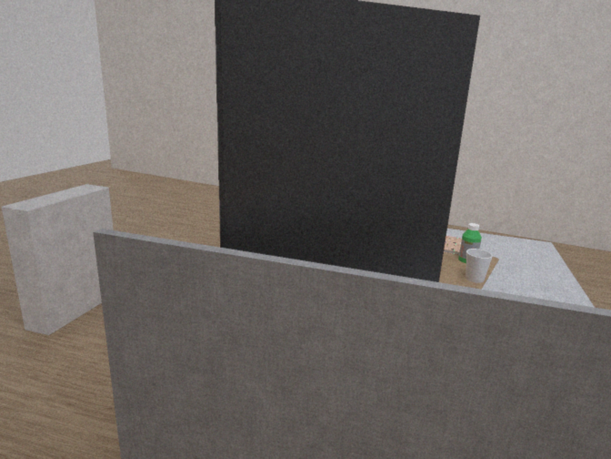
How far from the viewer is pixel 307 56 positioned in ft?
2.27

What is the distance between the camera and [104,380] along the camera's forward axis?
6.375ft

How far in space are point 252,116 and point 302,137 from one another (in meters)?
0.09

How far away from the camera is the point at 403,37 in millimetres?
708

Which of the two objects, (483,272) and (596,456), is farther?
(483,272)

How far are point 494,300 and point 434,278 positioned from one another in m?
0.30

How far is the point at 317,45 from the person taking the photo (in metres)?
0.69

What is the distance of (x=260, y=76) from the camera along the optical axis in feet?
2.26

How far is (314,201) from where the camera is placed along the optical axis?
0.77m

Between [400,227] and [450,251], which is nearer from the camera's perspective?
[400,227]

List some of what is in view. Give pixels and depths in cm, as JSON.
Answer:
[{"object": "bottle", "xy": [469, 240], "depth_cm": 125.7}, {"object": "cup", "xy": [477, 264], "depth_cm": 113.1}]

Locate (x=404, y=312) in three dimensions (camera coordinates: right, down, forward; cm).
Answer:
(14.5, 12.2, 62.7)

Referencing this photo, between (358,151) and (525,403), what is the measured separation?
47.6 cm

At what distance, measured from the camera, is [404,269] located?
0.86 meters

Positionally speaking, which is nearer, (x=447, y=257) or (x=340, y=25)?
(x=340, y=25)

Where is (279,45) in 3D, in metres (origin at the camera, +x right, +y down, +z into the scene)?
(-0.039, -0.285, 0.679)

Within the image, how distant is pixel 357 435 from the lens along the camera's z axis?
72.0 centimetres

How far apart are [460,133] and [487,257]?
503mm
